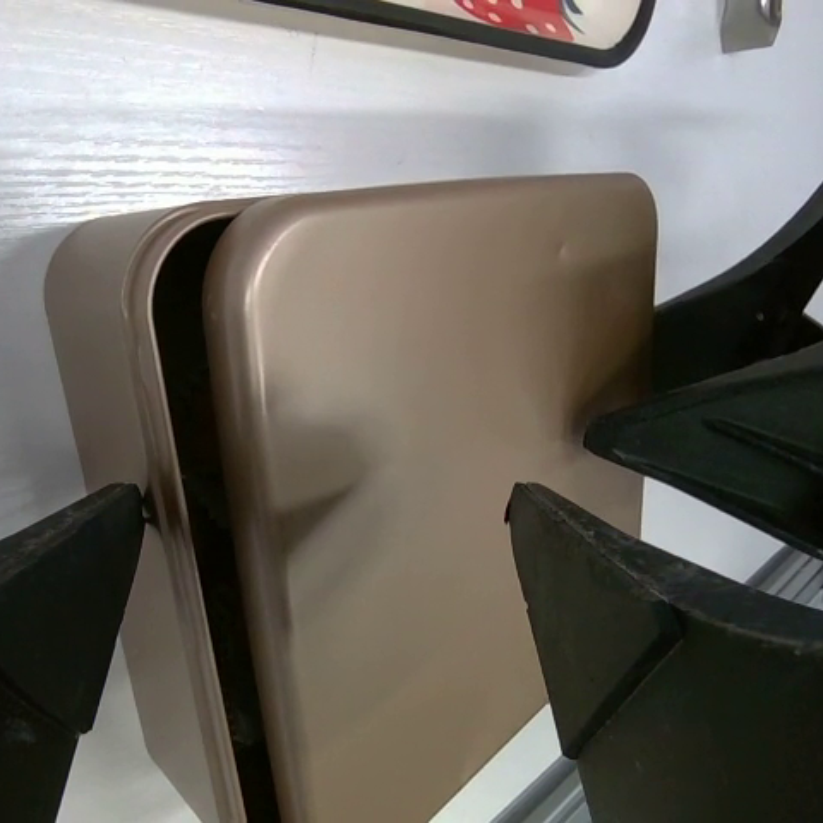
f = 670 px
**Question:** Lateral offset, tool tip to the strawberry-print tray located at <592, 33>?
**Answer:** Close to 11.2 centimeters to the right.

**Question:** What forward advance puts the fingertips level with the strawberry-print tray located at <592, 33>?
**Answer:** That'd be 23.2 centimeters.

